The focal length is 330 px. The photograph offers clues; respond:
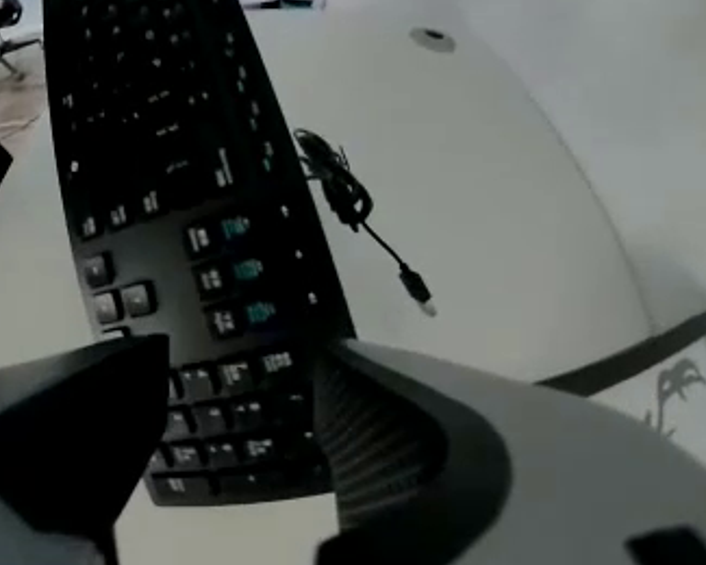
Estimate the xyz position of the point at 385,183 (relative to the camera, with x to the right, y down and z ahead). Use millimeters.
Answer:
(28, -77, 261)

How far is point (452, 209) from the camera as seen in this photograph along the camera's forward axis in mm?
266

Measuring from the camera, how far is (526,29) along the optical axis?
1.084ft

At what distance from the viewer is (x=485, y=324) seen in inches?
9.24

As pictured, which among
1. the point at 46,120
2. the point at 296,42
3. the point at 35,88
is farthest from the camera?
the point at 35,88

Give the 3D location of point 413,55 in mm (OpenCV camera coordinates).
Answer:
(92, -268, 353)

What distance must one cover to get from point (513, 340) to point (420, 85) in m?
0.265

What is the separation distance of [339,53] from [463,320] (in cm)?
31.4

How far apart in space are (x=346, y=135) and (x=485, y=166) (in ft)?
0.428

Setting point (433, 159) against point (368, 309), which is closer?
point (368, 309)

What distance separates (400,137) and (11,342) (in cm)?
34.6

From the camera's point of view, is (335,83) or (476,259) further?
(335,83)

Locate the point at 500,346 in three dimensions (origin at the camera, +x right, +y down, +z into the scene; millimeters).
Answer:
(98, 45, 232)

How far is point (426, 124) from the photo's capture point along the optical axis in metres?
0.300

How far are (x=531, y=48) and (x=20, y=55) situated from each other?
3.062 m

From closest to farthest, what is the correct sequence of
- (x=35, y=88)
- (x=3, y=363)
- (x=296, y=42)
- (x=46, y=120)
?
(x=3, y=363), (x=46, y=120), (x=296, y=42), (x=35, y=88)

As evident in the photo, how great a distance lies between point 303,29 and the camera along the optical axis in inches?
13.40

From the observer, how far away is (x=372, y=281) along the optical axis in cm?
22.7

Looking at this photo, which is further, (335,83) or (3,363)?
(335,83)

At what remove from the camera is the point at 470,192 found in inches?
10.92

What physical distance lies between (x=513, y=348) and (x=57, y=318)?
0.300m

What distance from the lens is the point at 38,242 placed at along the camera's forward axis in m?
0.170

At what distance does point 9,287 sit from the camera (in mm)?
153
